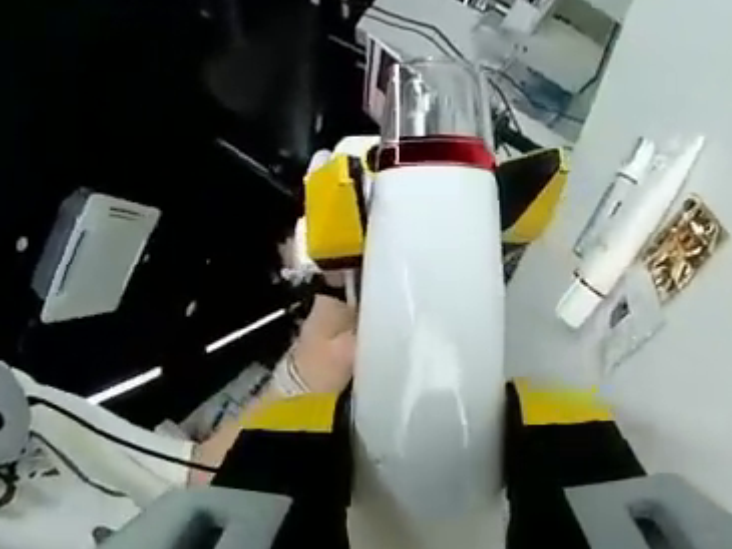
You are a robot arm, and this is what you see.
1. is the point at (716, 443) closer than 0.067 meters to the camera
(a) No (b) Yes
a
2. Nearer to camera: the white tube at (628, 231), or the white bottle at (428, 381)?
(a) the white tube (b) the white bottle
b
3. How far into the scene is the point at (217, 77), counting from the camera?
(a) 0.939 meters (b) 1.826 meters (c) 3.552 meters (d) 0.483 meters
a
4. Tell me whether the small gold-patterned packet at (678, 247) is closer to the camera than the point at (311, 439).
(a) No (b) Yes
a
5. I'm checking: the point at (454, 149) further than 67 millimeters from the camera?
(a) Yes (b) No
a
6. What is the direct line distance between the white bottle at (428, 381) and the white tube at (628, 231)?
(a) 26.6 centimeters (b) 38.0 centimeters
a
